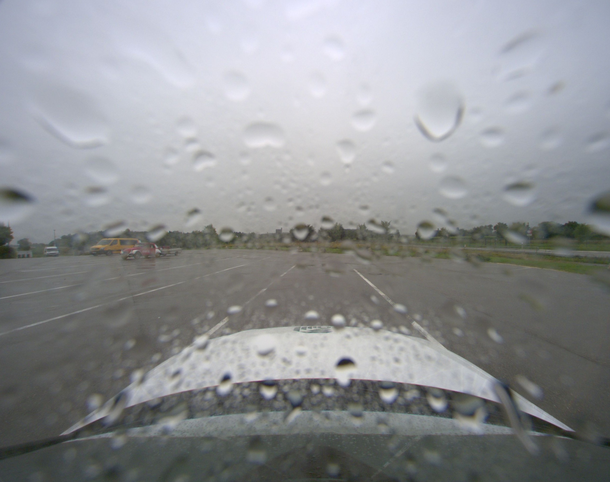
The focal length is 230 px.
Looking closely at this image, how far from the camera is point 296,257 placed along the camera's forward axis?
21516mm

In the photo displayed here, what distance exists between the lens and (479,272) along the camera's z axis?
972 cm

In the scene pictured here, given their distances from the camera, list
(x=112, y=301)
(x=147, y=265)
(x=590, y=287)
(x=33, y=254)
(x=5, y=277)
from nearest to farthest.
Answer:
(x=112, y=301) < (x=590, y=287) < (x=5, y=277) < (x=147, y=265) < (x=33, y=254)

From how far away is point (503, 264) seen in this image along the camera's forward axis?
12.3 meters

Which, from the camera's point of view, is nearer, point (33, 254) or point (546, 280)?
point (546, 280)

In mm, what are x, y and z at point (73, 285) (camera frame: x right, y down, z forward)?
(-8474, 1629, 8192)

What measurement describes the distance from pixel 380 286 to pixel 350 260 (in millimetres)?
10368

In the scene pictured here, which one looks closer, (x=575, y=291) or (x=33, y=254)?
(x=575, y=291)

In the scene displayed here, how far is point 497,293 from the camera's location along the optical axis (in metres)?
6.25

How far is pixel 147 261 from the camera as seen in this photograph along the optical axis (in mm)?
21845

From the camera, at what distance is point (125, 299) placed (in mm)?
6252

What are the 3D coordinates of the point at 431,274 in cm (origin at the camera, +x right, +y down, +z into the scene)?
(525, 147, 981)

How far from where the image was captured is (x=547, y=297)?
224 inches

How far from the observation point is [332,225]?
2465 inches

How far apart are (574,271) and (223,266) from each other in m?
17.0

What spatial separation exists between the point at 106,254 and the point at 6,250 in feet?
81.0

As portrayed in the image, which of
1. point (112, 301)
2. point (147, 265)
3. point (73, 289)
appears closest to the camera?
point (112, 301)

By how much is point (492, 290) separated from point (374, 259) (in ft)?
36.6

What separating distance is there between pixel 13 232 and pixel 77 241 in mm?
51431

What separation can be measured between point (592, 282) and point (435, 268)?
512cm

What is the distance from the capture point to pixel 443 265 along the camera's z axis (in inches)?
501

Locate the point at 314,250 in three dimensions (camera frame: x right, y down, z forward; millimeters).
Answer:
(657, 1350, 30067)
